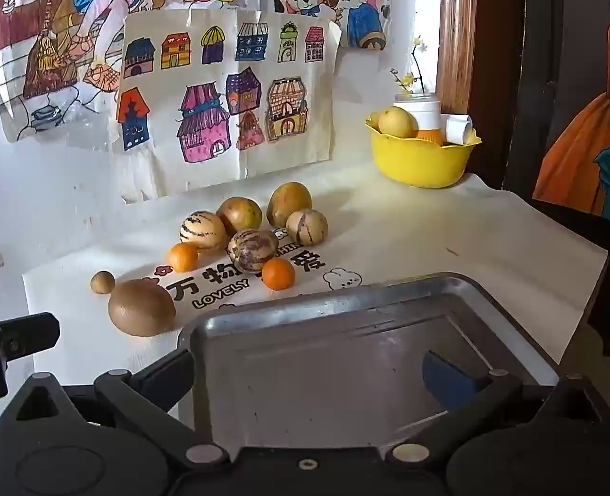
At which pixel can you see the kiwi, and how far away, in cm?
(142,315), 28.0 cm

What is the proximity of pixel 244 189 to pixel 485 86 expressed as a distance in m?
0.536

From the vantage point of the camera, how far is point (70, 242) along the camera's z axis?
41.5 centimetres

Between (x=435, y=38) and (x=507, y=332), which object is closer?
(x=507, y=332)

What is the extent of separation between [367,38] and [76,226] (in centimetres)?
57.6

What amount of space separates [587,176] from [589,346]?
17.80 inches

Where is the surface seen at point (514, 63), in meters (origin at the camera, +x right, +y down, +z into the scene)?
(0.490, -0.444, 0.642)

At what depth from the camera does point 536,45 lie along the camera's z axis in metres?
0.600

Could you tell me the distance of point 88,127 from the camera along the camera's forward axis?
0.372 meters

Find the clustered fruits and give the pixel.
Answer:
[253, 230]

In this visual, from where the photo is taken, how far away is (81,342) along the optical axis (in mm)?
291

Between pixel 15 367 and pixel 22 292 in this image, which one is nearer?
pixel 15 367

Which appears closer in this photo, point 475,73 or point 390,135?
point 390,135

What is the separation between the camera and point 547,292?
34.7cm

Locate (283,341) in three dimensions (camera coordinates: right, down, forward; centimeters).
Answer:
(-1.9, 8.3, 30.6)

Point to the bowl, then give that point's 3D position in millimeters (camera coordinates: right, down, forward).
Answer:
(418, 163), at (183, -138, 544)

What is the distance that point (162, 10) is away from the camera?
1.114ft

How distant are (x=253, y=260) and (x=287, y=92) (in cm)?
30.8

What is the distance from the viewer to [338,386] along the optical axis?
0.868 feet

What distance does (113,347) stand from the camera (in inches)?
11.39
